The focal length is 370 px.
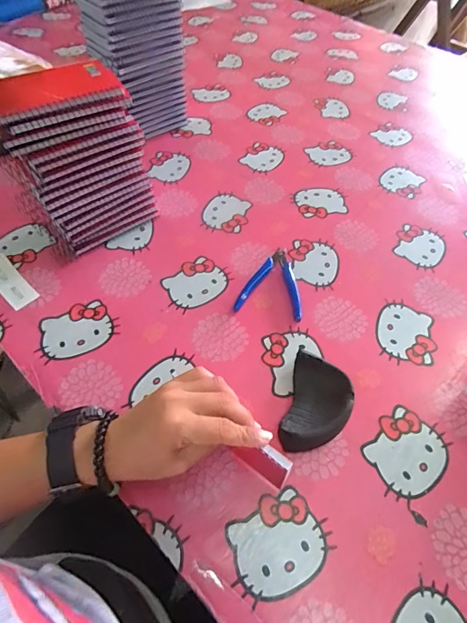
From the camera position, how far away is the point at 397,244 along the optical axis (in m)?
0.532

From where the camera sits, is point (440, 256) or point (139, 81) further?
point (139, 81)

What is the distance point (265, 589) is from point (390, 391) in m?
0.222

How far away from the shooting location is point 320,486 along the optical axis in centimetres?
36.8

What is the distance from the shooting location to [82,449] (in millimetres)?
321

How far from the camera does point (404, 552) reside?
33.4 centimetres

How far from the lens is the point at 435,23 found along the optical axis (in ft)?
5.776

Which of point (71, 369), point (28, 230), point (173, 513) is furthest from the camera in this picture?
point (28, 230)

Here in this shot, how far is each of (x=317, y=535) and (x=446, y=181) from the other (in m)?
0.590

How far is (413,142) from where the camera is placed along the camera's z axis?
67.6cm

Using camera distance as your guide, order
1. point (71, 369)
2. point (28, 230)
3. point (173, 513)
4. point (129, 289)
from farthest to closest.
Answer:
point (28, 230) > point (129, 289) > point (71, 369) > point (173, 513)

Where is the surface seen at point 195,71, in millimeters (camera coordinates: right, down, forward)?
(-85, -555, 837)

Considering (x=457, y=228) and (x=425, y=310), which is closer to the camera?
(x=425, y=310)

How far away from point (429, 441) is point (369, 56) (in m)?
0.973

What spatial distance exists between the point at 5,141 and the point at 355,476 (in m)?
0.499

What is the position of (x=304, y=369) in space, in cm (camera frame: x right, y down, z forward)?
(8.1, 6.3, 41.3)

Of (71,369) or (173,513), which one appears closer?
(173,513)

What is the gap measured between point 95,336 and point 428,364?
399 mm

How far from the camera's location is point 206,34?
977 mm

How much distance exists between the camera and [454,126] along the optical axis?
71.0cm

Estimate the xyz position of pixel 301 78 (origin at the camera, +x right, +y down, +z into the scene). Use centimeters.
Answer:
(16.3, -55.3, 83.0)

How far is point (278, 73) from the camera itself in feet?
2.766

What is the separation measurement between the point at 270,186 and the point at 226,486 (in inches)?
17.70
